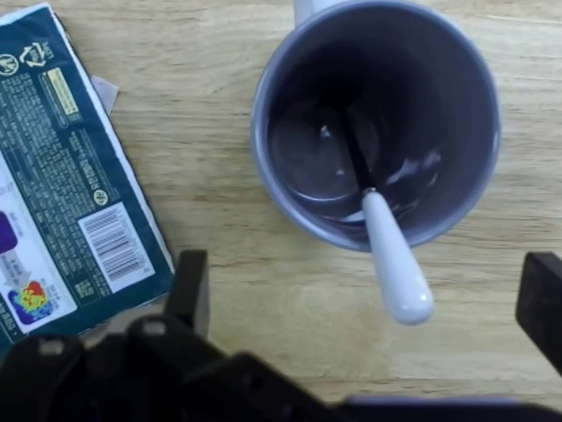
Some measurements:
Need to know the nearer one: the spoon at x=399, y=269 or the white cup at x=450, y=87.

the spoon

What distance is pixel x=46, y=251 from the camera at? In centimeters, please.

28.1 cm

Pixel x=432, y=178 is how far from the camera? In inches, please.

9.3 in

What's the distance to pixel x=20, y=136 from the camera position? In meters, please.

0.278 m

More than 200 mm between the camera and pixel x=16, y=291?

yes

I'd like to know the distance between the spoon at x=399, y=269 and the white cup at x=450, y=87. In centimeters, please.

8.6 cm

